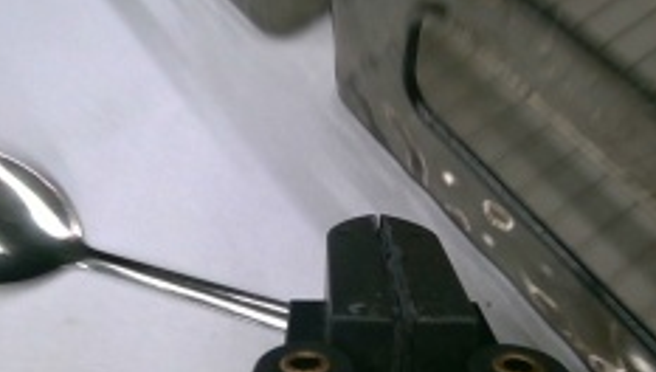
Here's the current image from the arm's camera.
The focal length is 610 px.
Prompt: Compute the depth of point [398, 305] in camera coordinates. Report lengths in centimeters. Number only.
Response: 7.8

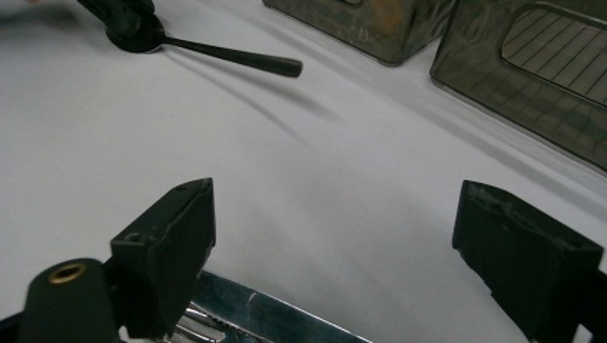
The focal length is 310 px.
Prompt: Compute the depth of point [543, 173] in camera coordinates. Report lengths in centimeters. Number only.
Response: 16.2

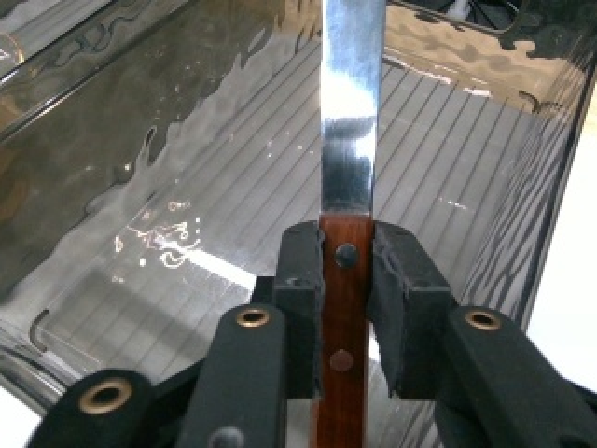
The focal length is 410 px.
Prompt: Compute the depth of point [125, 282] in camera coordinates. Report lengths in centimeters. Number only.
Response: 17.9

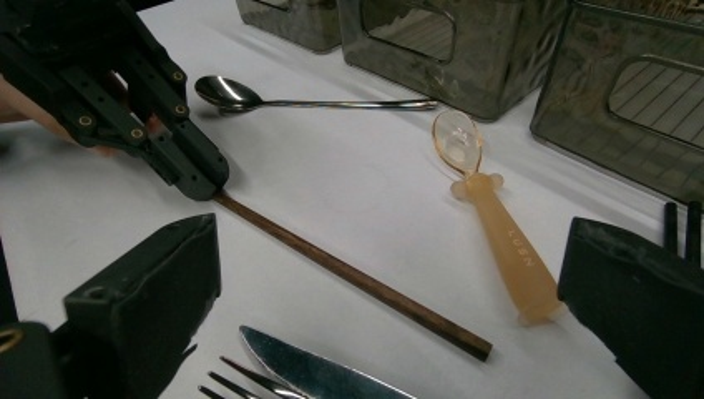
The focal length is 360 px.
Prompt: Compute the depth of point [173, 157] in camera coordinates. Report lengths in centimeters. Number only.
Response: 19.4

